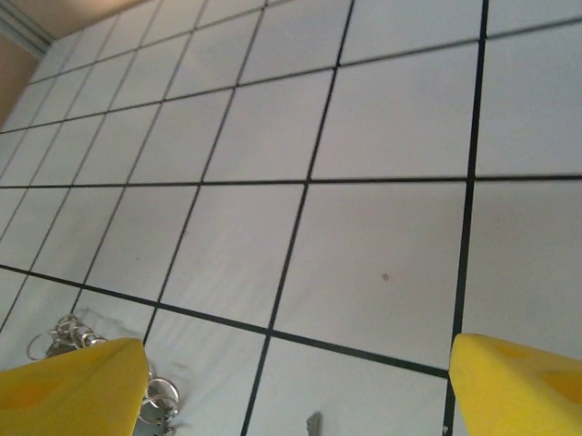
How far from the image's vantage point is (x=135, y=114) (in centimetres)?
40.1

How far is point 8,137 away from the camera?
22.28 inches

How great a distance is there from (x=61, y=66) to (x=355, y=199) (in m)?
0.594

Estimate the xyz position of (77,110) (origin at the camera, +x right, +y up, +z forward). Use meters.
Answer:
(-0.285, 0.143, 0.482)

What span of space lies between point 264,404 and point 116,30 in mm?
557

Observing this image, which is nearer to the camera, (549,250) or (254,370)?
(549,250)

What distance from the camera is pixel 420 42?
0.824 ft

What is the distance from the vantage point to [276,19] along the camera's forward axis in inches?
13.61

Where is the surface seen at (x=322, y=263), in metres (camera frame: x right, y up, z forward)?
(0.019, -0.027, 0.216)

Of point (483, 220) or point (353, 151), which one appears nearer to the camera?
point (483, 220)

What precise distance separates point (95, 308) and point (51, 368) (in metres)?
0.255

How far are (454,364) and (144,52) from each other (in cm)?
49.5

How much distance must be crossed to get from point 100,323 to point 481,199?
11.24 inches

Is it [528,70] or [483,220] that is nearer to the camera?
[483,220]

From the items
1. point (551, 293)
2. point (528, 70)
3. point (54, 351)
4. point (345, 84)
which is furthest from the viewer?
point (54, 351)

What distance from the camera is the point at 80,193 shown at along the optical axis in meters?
0.386

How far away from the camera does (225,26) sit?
386mm

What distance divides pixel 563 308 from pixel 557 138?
0.282 ft

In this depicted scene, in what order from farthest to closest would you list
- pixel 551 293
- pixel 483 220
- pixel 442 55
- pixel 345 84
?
pixel 345 84 → pixel 442 55 → pixel 483 220 → pixel 551 293

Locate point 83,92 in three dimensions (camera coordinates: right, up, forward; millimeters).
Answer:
(-284, 172, 497)

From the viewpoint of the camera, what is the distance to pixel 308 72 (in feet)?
0.962

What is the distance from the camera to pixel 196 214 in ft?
0.939

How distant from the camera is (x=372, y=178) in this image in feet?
0.737
